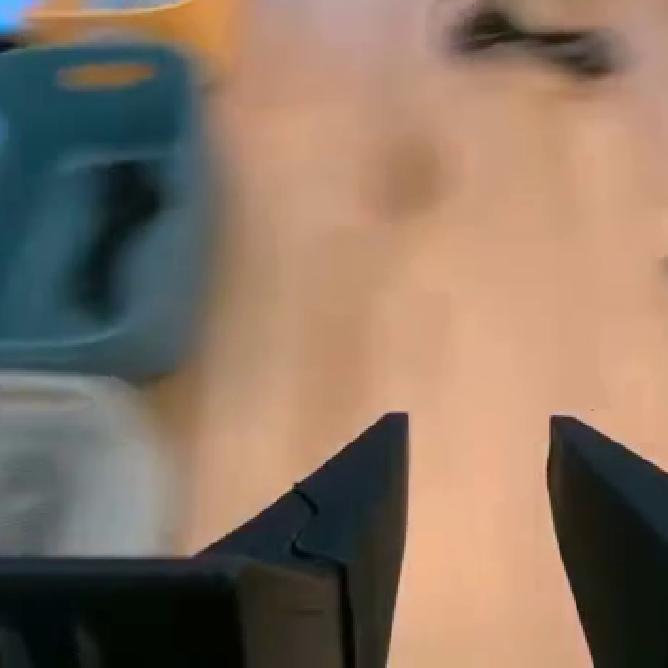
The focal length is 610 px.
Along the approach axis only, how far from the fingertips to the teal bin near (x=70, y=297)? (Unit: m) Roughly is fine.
0.26 m

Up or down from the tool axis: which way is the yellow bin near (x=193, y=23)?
up

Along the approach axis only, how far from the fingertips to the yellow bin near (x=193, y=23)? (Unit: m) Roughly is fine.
0.36 m

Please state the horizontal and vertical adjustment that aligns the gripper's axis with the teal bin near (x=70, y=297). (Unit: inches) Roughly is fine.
left by 9 in and down by 2 in

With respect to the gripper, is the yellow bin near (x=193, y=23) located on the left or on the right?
left

